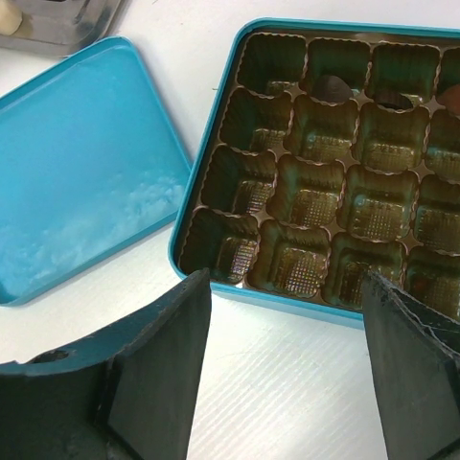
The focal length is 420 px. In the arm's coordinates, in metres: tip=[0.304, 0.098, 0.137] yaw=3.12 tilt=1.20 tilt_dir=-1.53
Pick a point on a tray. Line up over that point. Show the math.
Tray: at (346, 189)
Going straight down, the gripper lands at: (309, 306)
Offset right in the image ≈ 0.022 m
Offset up in the image ≈ 0.079 m
Image right, in the arm's axes = (cos(yaw), sin(yaw)) = (cos(3.12), sin(3.12)) = (-1.000, 0.022)
Image up, in the arm's axes = (-sin(yaw), cos(yaw)) = (-0.022, -1.000)
Move = offset right × image right + offset up × image up = 0.022 × (-1.000, 0.022) + 0.079 × (-0.022, -1.000) = (-0.024, -0.079) m
Target = tip + move = (0.304, 0.098) + (-0.024, -0.079) = (0.280, 0.019) m
Length of the move = √((-0.024)² + (-0.079)²) = 0.083 m
Lined up before moving (within 0.02 m)? 0.083 ≥ 0.02, so no
